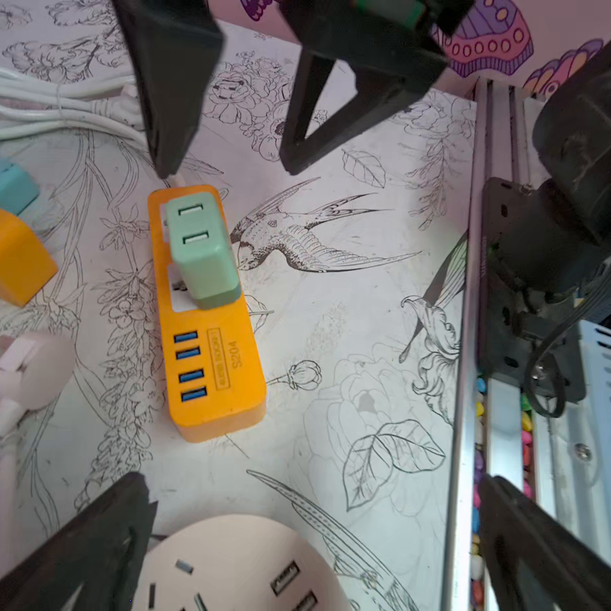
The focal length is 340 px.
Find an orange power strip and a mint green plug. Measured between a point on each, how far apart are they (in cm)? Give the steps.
Orange power strip: at (215, 374), depth ≈ 18.1 cm
Mint green plug: at (197, 234), depth ≈ 16.9 cm
Difference in the image plane ≈ 6.7 cm
Depth difference = 18.1 - 16.9 = 1.2 cm
Straight-line distance = √(difference in the image plane² + depth difference²) = √(6.7² + 1.2²) = 6.8 cm
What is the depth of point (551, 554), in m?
0.064
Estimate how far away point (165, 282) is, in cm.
20.5
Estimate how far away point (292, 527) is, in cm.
17.7
